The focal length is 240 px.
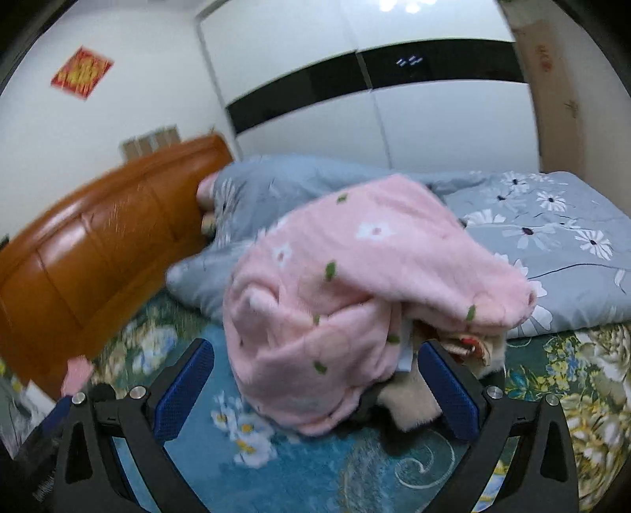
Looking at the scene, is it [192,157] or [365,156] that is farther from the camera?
[365,156]

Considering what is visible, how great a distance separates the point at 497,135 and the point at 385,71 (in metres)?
0.725

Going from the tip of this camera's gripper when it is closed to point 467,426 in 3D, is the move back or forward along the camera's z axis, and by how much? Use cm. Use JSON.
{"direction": "back", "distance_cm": 7.4}

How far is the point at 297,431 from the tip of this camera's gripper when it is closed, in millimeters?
265

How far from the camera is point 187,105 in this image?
1.150 metres

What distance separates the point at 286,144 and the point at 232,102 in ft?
1.895

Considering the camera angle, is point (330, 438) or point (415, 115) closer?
point (330, 438)

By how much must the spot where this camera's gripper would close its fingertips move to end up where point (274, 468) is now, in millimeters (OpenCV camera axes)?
(-55, 243, 115)

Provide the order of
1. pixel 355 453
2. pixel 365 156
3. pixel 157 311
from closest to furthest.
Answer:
pixel 355 453 → pixel 157 311 → pixel 365 156

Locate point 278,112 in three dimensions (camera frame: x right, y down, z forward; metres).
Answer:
(-0.231, -1.028, 1.357)

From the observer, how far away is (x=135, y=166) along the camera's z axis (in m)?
0.813

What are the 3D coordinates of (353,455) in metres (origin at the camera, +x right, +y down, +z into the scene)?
(0.052, 0.247, 0.241)

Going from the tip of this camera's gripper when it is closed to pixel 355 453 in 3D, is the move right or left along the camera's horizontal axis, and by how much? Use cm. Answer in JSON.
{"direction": "right", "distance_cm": 5.4}

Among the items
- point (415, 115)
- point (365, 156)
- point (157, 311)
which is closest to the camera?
point (157, 311)

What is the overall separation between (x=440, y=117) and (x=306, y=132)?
2.731ft

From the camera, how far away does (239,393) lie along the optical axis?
38.4cm

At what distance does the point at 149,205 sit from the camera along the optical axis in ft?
2.843

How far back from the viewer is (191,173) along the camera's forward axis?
1.076m

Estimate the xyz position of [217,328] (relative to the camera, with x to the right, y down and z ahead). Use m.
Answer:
(-0.255, 0.164, 0.591)

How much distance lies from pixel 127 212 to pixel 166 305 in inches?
17.16

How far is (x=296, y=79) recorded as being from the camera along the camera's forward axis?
1.185m

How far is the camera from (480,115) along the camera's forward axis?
2.920ft

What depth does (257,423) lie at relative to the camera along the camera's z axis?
32.0 centimetres

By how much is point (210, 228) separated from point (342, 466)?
108.6cm

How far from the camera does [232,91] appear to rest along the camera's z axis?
1.351m

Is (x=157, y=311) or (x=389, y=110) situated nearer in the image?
(x=157, y=311)

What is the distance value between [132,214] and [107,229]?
0.136 metres
